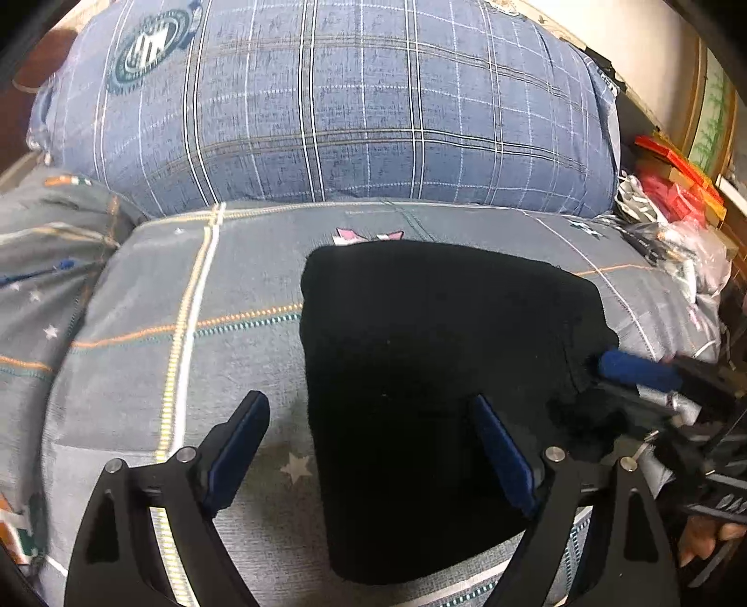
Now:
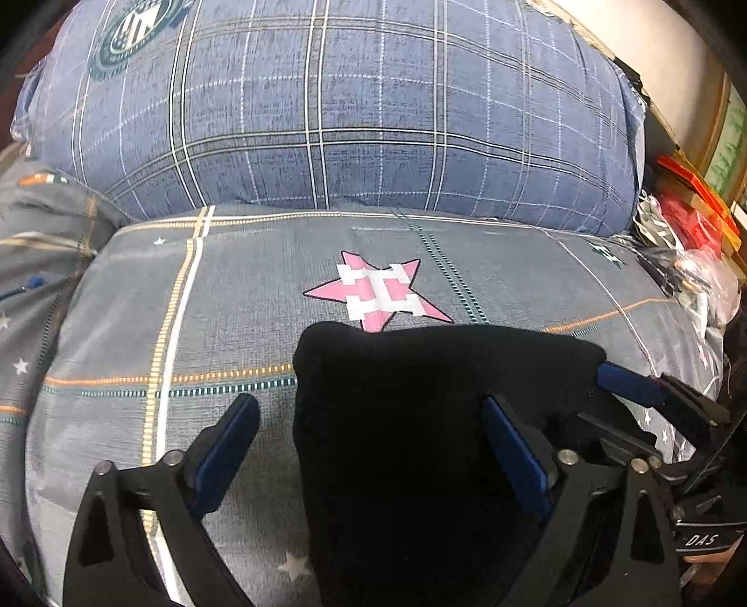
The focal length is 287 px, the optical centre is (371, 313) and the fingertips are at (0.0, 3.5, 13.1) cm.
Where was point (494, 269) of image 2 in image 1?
[474, 241]
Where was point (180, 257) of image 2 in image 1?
[199, 240]
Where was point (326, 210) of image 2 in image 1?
[322, 202]
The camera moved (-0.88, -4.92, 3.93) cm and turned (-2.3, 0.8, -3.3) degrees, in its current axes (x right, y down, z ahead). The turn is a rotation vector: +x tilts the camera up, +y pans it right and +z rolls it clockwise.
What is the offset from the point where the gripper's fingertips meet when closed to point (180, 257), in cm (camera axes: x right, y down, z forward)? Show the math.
Match in image 1: (199, 240)
Lens distortion: too large to triangulate
Depth by eye ≈ 22.5 cm
Right of the camera ≈ -18.2 cm
Down from the camera ≈ -5.4 cm
Offset = (right, down, depth) − fingertips = (-18.2, -5.4, 22.5) − (0.0, 3.5, 13.1) = (-18.2, -8.9, 9.4) cm
Between the fingers? no
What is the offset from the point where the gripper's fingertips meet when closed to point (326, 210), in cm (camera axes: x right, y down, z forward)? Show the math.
Match in image 1: (322, 202)
Lens distortion: too large to triangulate
Depth by eye ≈ 32.9 cm
Right of the camera ≈ -5.6 cm
Down from the camera ≈ -12.5 cm
Offset = (right, down, depth) − fingertips = (-5.6, -12.5, 32.9) − (0.0, 3.5, 13.1) = (-5.6, -16.0, 19.8) cm
Between the fingers? no
